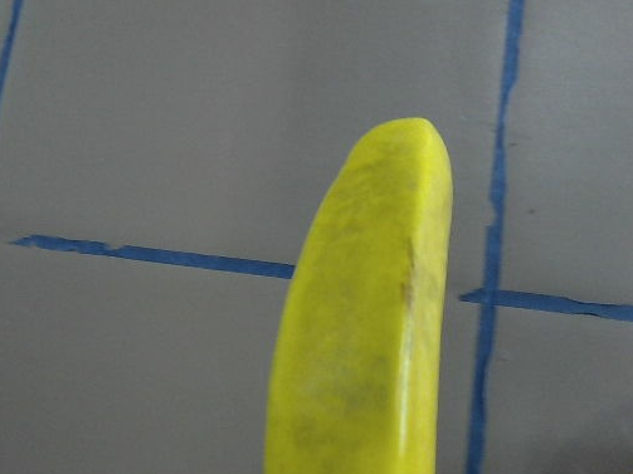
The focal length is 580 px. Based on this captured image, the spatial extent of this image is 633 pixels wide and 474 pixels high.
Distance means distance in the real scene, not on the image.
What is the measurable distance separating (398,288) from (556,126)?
29.9cm

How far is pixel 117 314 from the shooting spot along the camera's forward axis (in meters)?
0.423

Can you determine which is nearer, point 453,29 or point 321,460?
point 321,460

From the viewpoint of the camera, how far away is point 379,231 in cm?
14.0

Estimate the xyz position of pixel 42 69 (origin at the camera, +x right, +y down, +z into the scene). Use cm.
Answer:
(-23.0, -14.0, 48.5)

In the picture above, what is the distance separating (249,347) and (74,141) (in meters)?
0.223

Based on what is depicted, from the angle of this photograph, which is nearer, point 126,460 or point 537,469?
point 537,469

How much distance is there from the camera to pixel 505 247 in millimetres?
373

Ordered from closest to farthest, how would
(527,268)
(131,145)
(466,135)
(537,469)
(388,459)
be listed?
1. (388,459)
2. (537,469)
3. (527,268)
4. (466,135)
5. (131,145)

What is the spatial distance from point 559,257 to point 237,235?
0.213 m

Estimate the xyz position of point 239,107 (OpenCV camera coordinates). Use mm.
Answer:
(-57, -97, 436)

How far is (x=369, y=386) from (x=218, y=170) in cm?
33.1

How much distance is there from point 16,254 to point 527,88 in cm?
39.7

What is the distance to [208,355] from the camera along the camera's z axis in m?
0.401

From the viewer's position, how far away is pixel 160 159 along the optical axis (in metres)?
0.442

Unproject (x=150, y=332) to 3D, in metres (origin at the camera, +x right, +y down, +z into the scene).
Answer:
(-0.120, 0.069, 0.414)

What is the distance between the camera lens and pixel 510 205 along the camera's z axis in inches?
14.86

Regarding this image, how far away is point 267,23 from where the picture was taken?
1.463 feet

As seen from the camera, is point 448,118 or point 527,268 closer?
point 527,268

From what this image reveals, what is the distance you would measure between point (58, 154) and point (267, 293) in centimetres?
21.3

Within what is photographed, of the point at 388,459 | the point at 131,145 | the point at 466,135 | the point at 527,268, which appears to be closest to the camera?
the point at 388,459

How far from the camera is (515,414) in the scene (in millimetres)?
351

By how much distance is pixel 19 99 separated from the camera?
484 millimetres
